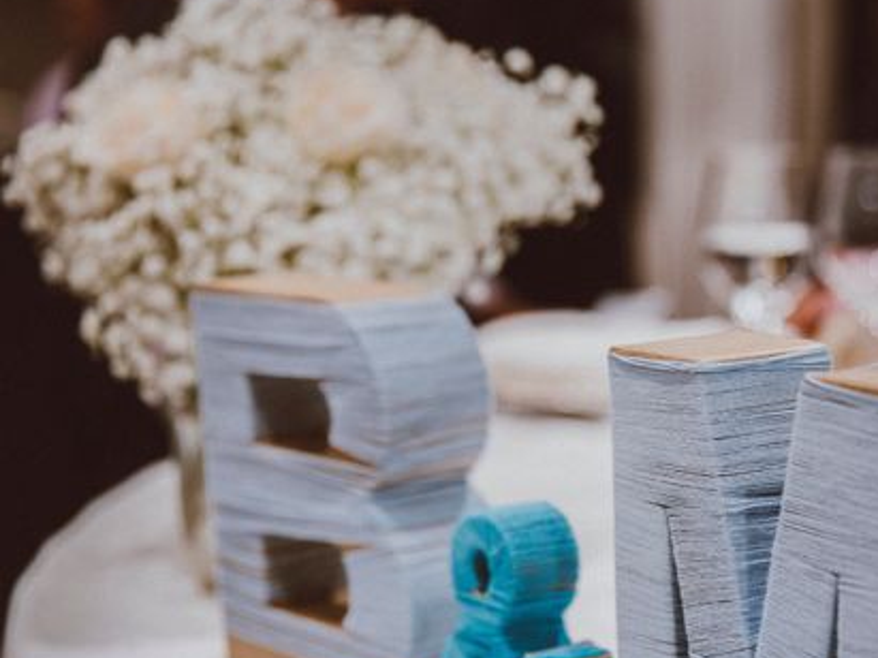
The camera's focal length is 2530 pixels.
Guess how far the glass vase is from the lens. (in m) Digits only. 1.42
